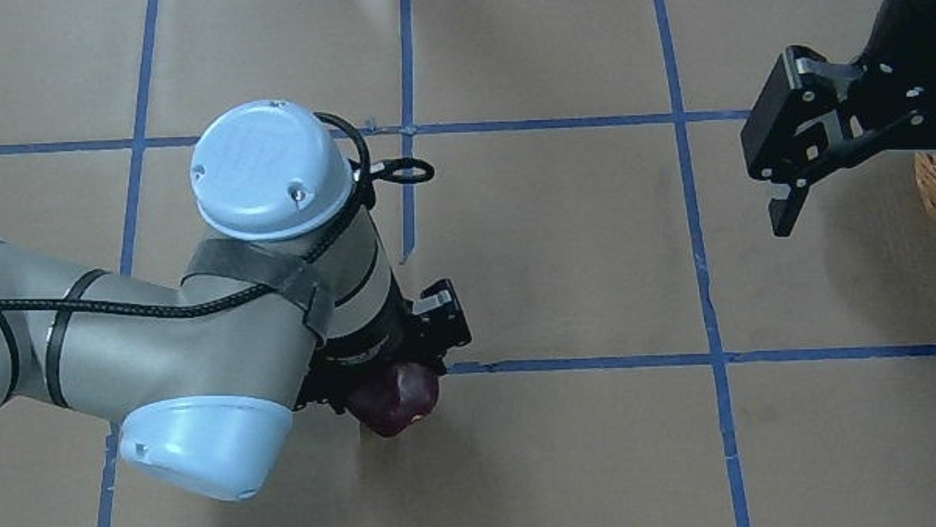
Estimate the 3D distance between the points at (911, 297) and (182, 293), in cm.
63.2
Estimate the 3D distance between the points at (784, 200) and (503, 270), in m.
0.39
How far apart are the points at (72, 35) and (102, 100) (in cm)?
8.2
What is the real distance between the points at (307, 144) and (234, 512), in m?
0.38
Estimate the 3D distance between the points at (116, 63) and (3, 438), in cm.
38.9
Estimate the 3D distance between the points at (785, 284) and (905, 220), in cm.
11.9
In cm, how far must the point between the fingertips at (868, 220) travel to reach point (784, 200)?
5.5
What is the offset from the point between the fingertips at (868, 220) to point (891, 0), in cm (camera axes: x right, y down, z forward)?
-4.2, -7.2, -11.7
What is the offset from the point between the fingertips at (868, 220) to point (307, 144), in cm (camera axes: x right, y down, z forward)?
-28.8, -3.2, -3.3
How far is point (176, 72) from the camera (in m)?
1.03
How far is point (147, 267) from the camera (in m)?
0.94
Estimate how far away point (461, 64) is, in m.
1.01
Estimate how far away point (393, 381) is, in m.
0.80
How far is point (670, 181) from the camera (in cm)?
94.4
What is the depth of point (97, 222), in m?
0.96
